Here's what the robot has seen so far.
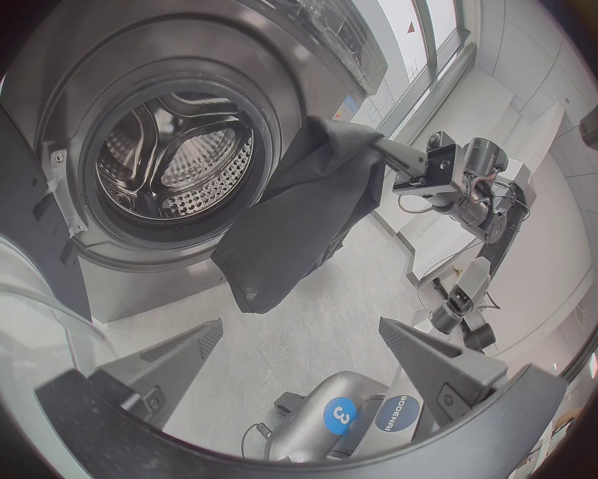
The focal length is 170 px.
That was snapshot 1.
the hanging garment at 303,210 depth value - 17.5 centimetres
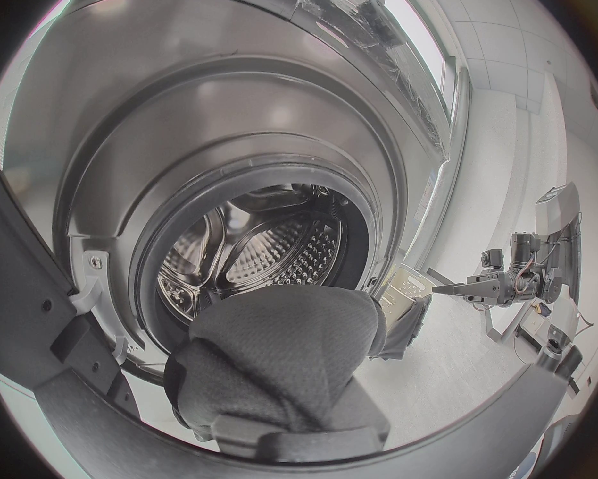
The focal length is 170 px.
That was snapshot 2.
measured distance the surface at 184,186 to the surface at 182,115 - 4.6 centimetres
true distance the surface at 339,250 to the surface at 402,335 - 49.2 centimetres
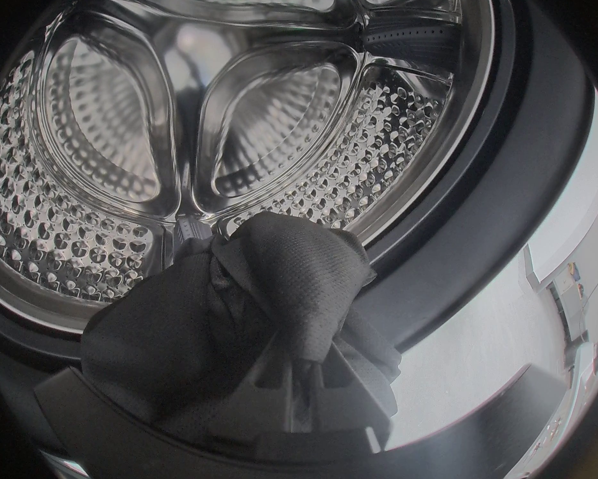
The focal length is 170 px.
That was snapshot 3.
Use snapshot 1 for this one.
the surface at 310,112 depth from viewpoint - 25.1 centimetres
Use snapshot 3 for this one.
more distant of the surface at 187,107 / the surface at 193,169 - the surface at 193,169
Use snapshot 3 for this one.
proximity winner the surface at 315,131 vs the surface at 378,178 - the surface at 378,178
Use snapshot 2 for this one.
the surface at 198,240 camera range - 39.1 centimetres
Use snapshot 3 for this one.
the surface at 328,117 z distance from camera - 26.3 centimetres
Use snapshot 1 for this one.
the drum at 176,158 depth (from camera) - 41.3 centimetres
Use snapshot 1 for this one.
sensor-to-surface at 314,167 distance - 15.6 centimetres
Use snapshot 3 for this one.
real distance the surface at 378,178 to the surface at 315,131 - 15.5 centimetres
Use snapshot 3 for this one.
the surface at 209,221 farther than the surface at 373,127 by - 7.9 centimetres
